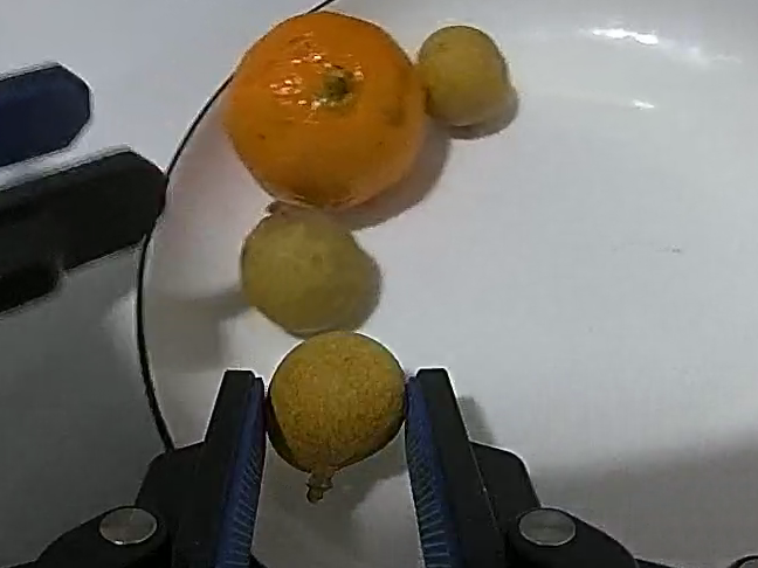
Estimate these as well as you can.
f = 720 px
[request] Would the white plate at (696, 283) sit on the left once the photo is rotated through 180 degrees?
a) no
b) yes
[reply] b
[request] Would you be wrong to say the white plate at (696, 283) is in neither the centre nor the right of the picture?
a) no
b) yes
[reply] b
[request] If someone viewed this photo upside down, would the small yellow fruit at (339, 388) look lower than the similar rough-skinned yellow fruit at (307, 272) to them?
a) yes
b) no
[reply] b
